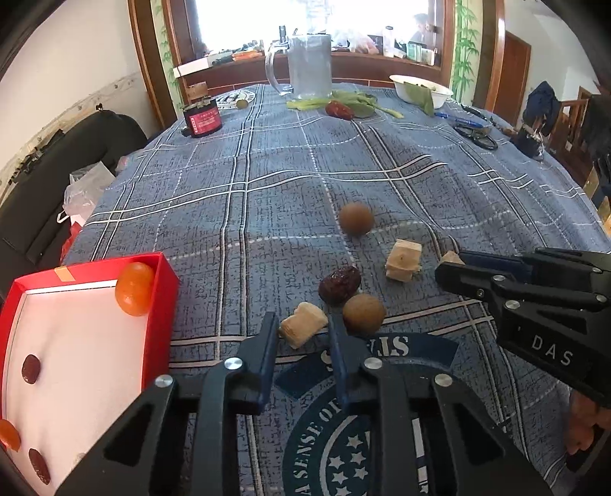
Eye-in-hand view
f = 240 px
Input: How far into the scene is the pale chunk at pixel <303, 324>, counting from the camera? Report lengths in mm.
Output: 112 millimetres
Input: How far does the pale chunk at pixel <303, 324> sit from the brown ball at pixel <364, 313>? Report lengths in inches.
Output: 1.2 inches
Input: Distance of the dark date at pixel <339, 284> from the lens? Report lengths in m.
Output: 0.126 metres
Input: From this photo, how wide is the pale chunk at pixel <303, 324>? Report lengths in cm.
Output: 1.5 centimetres
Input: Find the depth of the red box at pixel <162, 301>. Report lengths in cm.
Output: 12.0 centimetres
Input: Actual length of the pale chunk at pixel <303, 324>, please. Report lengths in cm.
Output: 2.3 centimetres
